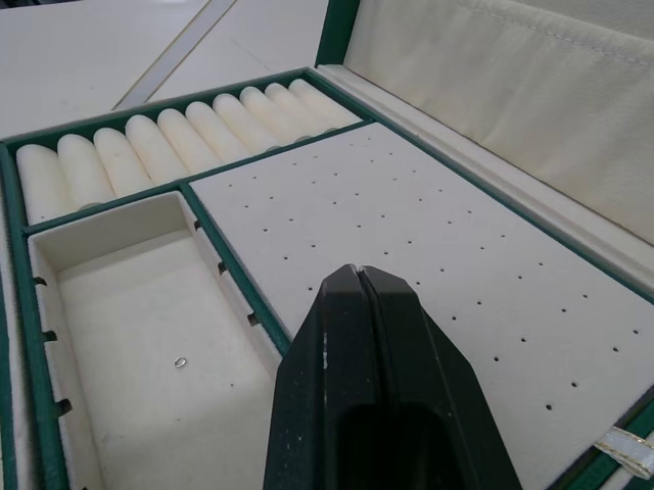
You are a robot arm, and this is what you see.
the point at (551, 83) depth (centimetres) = 14.3
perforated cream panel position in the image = (429, 245)
